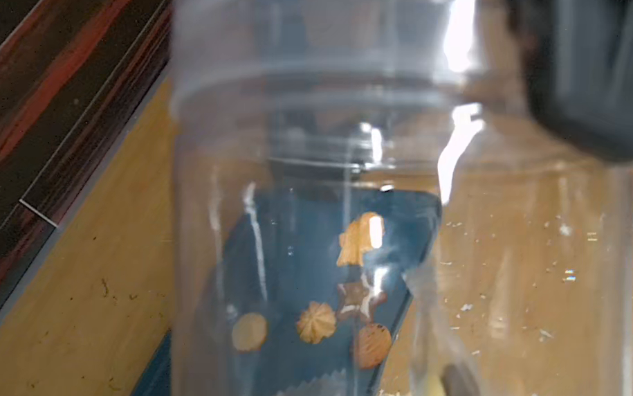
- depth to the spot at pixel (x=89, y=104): 666 millimetres
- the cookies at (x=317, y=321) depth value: 63 millimetres
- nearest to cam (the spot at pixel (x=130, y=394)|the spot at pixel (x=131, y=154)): The spot at pixel (x=130, y=394)
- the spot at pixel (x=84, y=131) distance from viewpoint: 662 millimetres
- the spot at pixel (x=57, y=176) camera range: 637 millimetres
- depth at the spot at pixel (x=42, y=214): 623 millimetres
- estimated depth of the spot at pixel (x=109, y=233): 593 millimetres
